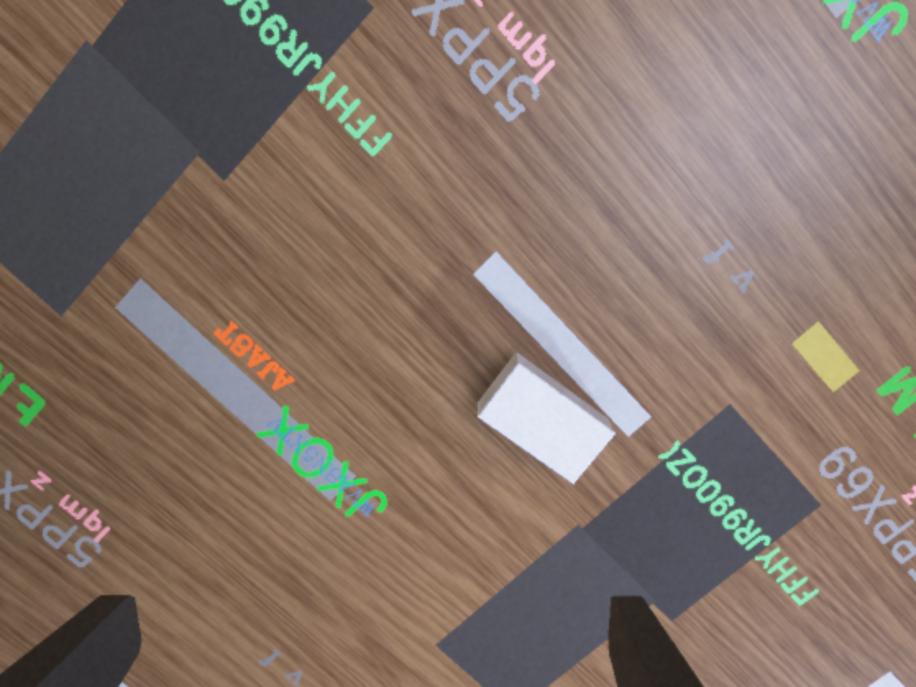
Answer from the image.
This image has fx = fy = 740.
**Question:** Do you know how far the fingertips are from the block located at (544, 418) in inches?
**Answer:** 4.3 in

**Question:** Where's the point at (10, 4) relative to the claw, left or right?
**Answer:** Left

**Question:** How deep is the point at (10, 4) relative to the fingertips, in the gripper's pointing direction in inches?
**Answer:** 4.8 in

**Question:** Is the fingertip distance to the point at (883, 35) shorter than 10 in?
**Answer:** Yes

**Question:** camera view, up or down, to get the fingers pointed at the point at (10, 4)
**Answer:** Up

